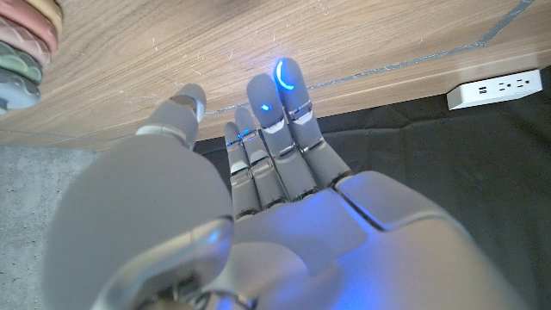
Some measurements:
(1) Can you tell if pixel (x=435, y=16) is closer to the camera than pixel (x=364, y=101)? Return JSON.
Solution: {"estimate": true}
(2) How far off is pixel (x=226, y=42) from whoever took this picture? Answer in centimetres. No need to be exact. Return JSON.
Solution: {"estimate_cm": 25}
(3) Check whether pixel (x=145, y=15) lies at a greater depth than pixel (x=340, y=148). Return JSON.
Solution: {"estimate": false}
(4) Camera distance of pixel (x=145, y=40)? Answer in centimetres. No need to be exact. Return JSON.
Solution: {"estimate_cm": 23}
